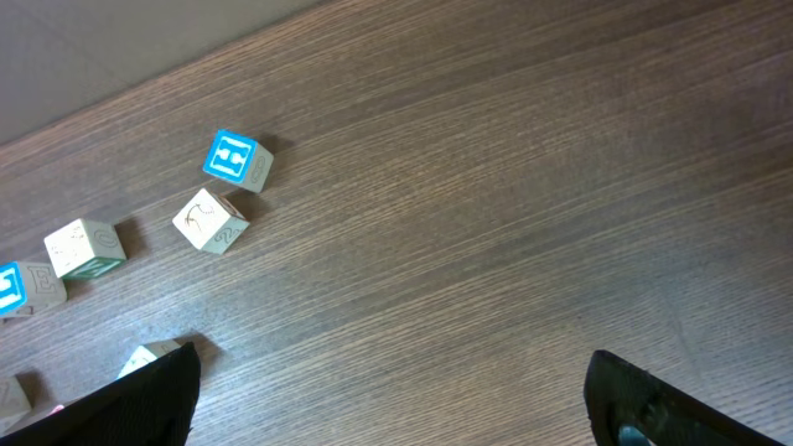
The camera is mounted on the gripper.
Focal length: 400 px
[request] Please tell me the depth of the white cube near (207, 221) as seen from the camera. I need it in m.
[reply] 0.260 metres.
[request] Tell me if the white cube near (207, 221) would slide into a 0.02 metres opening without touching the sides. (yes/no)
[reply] No.
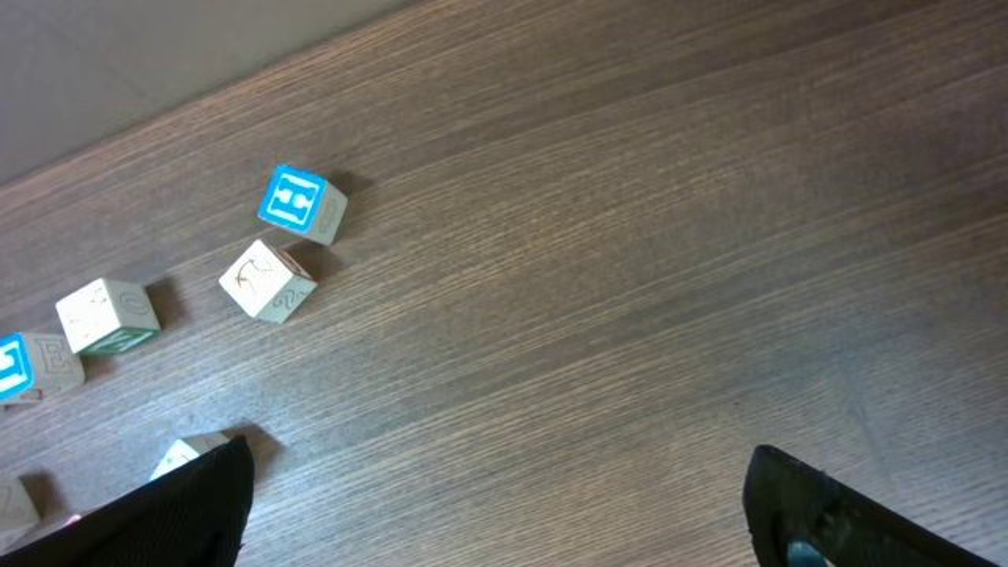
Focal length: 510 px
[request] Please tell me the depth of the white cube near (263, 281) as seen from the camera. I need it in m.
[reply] 0.260 metres.
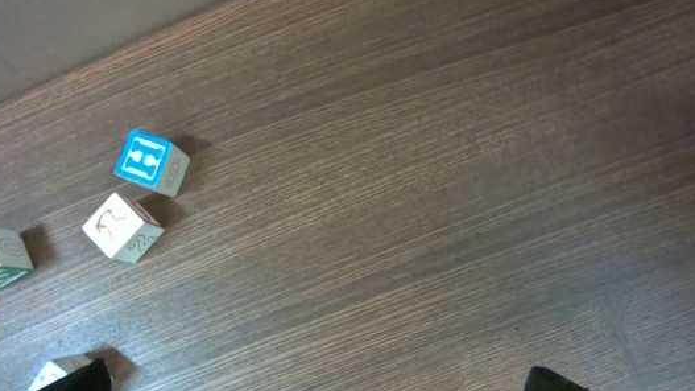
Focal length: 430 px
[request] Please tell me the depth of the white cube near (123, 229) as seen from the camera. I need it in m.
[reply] 0.259 metres.
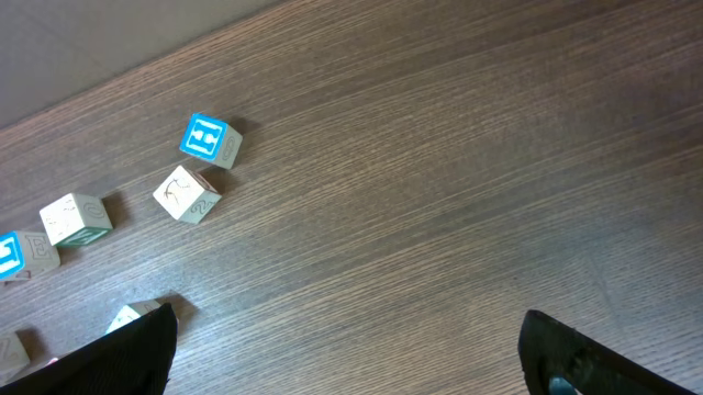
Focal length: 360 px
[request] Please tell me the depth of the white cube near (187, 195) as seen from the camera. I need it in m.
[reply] 0.259 metres.
